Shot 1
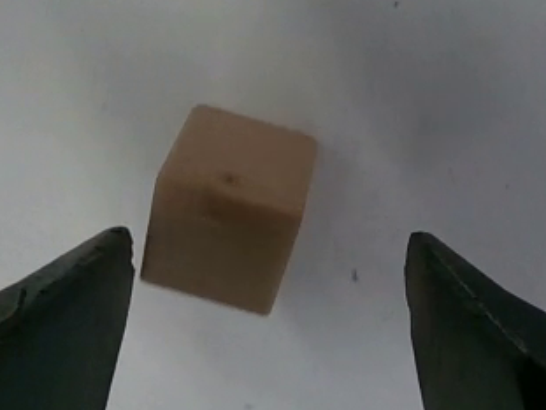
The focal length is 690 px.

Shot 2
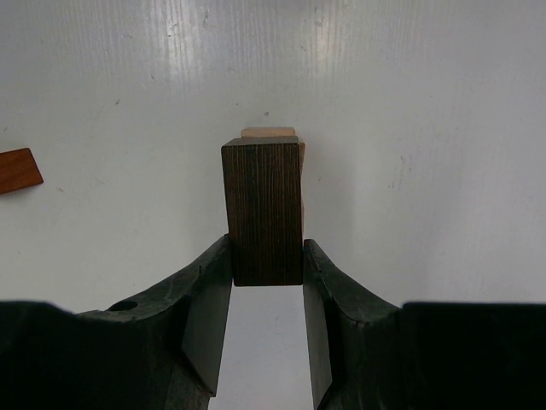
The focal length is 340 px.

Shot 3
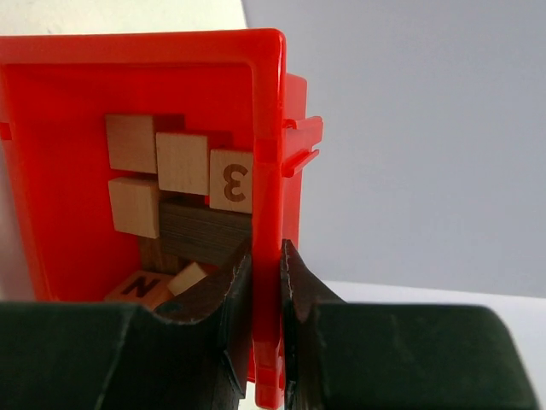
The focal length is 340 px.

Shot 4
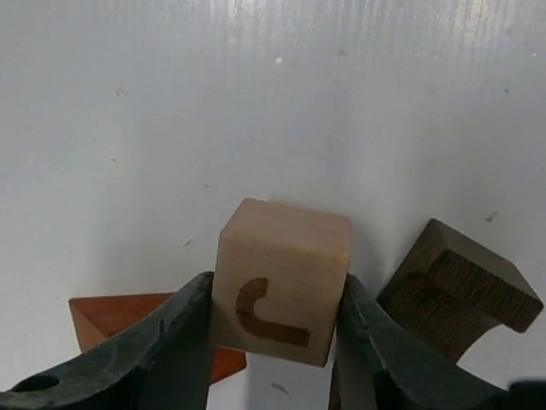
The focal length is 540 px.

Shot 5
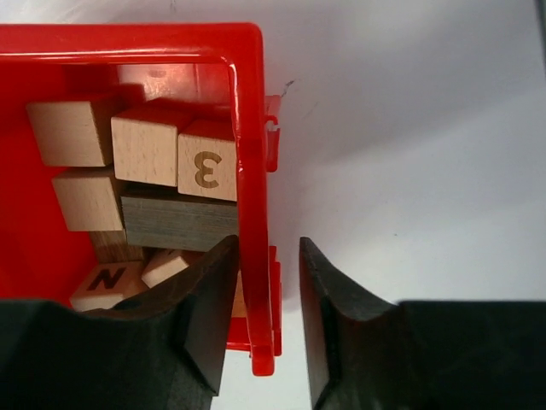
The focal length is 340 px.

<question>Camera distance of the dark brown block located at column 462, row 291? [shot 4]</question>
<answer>The dark brown block located at column 462, row 291 sits about 13.4 centimeters away.</answer>
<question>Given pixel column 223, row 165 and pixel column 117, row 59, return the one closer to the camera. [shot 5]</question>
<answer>Pixel column 117, row 59, I think.</answer>
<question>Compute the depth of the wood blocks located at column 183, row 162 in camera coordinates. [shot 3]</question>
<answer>Its depth is about 16.1 centimeters.</answer>
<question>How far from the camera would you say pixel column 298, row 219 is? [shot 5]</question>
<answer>The depth is 20.5 centimeters.</answer>
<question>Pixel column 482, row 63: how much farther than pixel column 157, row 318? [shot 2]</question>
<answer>The gap is 17.6 centimeters.</answer>
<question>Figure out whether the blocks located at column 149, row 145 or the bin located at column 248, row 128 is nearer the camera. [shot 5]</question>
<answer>Pretty sure it's the bin.</answer>
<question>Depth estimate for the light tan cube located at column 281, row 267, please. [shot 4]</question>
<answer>12.1 centimeters, roughly.</answer>
